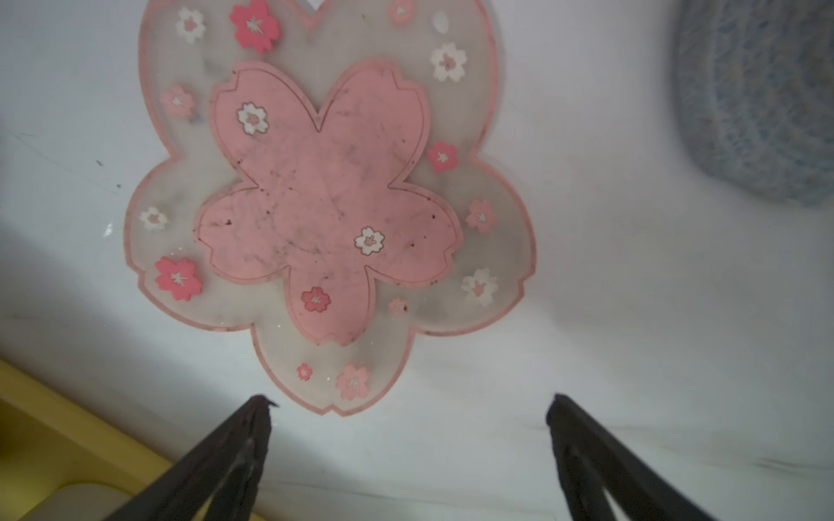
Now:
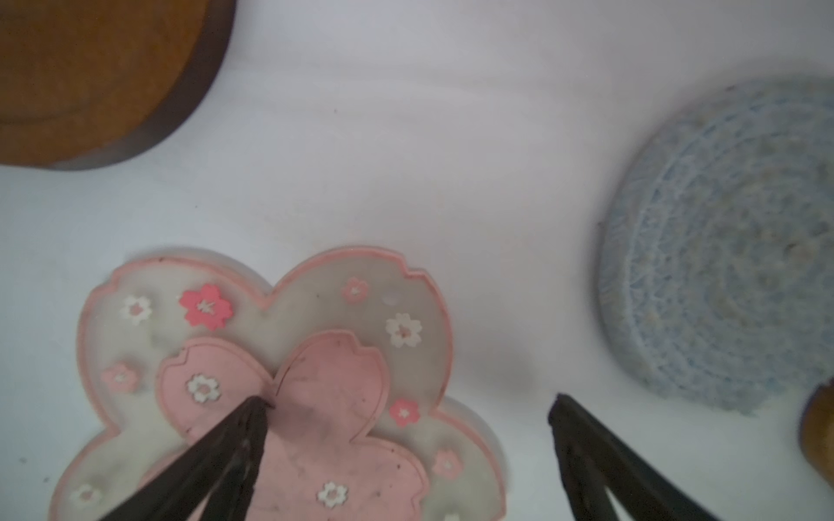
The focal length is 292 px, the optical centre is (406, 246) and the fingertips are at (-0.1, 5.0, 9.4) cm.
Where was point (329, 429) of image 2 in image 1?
[368, 171]
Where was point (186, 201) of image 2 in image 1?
out of view
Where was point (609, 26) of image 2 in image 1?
out of view
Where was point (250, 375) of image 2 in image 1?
[296, 107]
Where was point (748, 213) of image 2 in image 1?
out of view
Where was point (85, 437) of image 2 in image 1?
[151, 163]
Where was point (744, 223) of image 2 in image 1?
out of view
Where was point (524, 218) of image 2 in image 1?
out of view
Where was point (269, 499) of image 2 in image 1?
[311, 241]
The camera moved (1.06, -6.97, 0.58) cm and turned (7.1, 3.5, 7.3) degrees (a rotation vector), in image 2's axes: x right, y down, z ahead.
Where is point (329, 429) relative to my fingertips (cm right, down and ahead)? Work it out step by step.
Same point in image 1: (368, 171)
Lens distortion: small
With the camera's turn undone = (368, 171) rotated by (-7.1, -3.5, -7.3) degrees = (344, 214)
Parallax in y = 214 - 429 = -215 px
Pixels from centre = 214 - 246 = -32 px
Depth = (focal length · move down - pixels from centre · move ahead) / parallax = (292 · (-6.97) - (-32) · 0.58) / (-215) = (-2035.24 - (-18.56)) / (-215) = -2016.68 / (-215) = 9.4 cm
Right of the camera ≈ -2.5 cm
Down from the camera ≈ 5.5 cm
From the fingertips = (right, down, depth) - fingertips = (-2.5, 5.5, 9.4) - (-0.1, 5.0, 9.4) = (-2.4, 0.5, 0.0) cm
Would closing now pinch that exact spot? maybe
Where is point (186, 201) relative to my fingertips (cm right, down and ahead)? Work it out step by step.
Same point in image 1: out of view, so can't triangulate
Depth ≈ 8.9 cm
Right of the camera = (x - centre x) · depth / focal length = (186 - 406) · 8.9 / 292 = -6.7 cm
Down from the camera = (y - centre y) · depth / focal length = (201 - 246) · 8.9 / 292 = -1.4 cm
From the fingertips = (right, down, depth) - fingertips = (-6.7, -1.4, 8.9) - (-0.1, 5.0, 9.4) = (-6.6, -6.4, -0.5) cm
Would closing now pinch that exact spot? no
